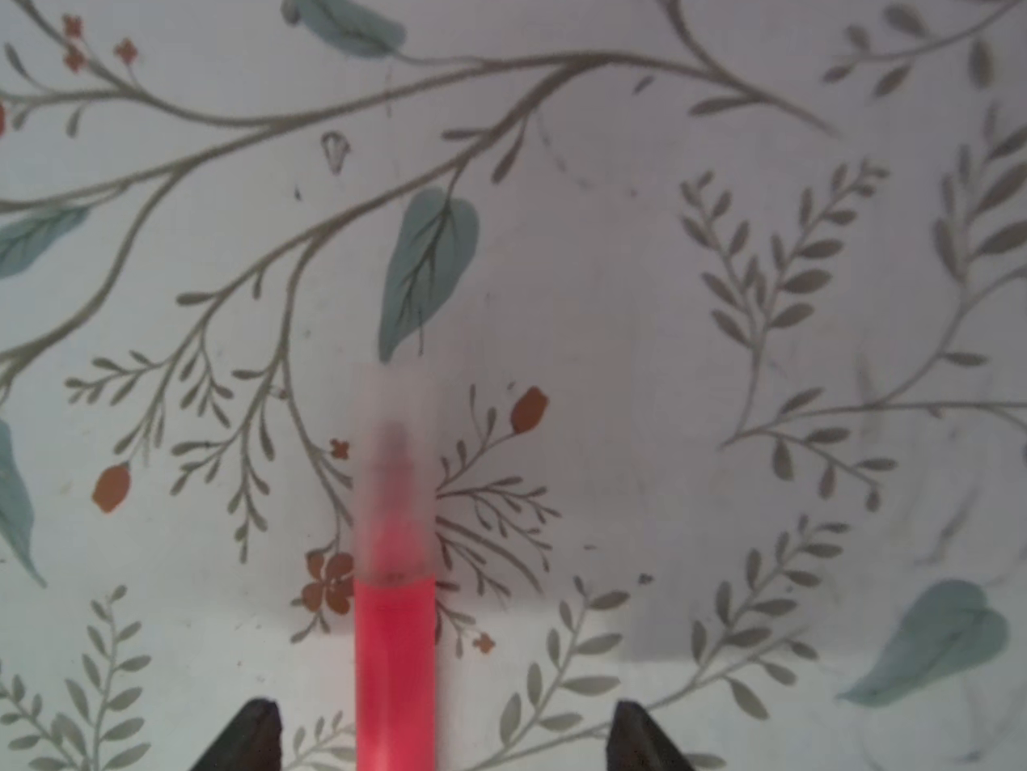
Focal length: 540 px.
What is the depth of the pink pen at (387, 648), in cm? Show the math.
Actual span ≈ 1.5 cm
Edges: (355, 648), (433, 648)
Span in the image = 433 - 355 = 78 px
Distance = focal length * actual span / span in the image = 540 * 1.5 / 78 = 10.4 cm
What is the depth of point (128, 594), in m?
0.11
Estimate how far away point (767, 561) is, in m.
0.10
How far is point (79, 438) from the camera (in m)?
0.11
